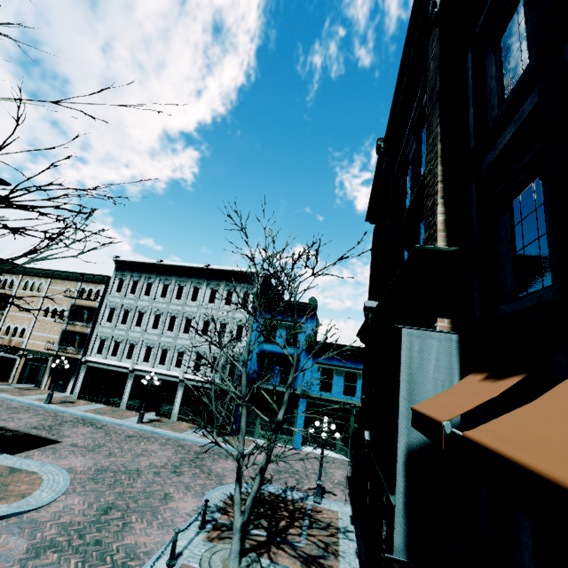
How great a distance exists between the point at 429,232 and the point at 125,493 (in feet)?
48.4

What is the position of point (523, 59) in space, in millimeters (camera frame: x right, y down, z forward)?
(3314, -3118, 3936)

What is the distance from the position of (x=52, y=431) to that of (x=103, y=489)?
8642 mm

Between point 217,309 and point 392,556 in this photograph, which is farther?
point 217,309

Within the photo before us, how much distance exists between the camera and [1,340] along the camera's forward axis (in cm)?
3006

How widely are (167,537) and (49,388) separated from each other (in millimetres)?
26388

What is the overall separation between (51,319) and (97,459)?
21.7 m

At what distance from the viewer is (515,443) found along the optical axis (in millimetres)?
1650

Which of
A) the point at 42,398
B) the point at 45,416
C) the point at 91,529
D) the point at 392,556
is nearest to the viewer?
the point at 392,556

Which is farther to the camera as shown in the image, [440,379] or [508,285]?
[440,379]

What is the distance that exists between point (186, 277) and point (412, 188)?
910 inches

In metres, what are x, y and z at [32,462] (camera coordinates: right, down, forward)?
(-11.36, 8.08, 12.83)

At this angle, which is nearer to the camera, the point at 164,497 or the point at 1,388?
the point at 164,497

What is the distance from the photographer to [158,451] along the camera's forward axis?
55.1ft

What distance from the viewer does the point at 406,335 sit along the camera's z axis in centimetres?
424

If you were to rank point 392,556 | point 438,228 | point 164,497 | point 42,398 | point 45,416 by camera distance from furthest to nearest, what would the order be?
point 42,398 > point 45,416 > point 164,497 > point 438,228 > point 392,556

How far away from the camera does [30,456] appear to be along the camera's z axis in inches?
537

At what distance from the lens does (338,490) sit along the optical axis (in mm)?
15250

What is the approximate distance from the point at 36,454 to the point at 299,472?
13.7 m

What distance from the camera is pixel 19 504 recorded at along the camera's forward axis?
9859mm

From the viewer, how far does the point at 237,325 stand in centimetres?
2516

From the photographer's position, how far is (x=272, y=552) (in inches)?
367

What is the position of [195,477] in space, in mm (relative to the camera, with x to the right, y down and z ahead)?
(-4385, 9629, 14102)
